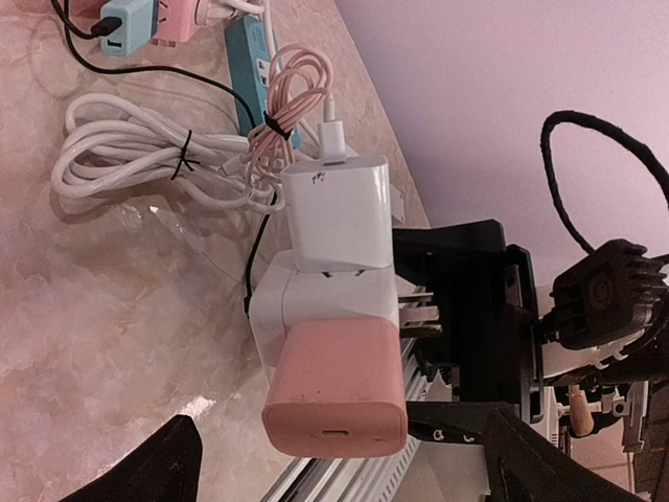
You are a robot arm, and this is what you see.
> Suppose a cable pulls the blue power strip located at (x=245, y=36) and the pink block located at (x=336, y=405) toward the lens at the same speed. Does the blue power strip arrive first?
No.
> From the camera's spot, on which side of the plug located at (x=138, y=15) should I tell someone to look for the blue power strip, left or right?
Right.
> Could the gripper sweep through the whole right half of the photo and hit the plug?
No.
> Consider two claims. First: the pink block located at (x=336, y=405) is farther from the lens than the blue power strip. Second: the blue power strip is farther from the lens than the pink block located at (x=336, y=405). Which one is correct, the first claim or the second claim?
The second claim.
